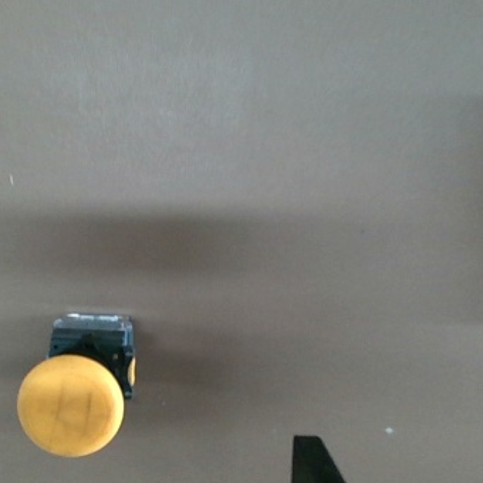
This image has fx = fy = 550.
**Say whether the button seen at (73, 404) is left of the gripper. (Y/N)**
Y

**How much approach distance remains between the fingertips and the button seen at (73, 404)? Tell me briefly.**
The button seen at (73, 404): 3.3cm.

